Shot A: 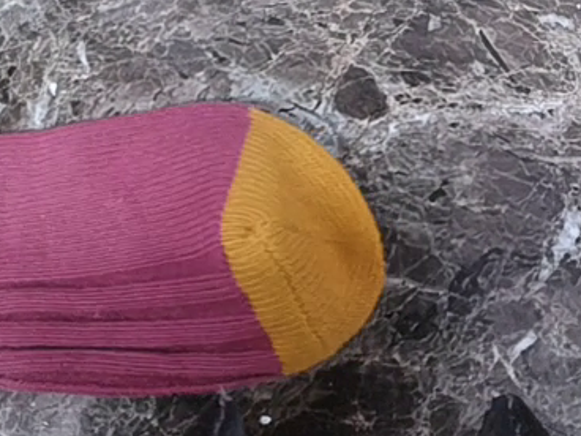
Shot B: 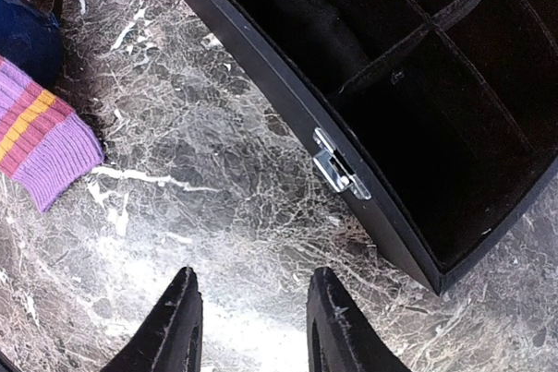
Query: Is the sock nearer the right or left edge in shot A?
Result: left
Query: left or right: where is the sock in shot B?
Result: left
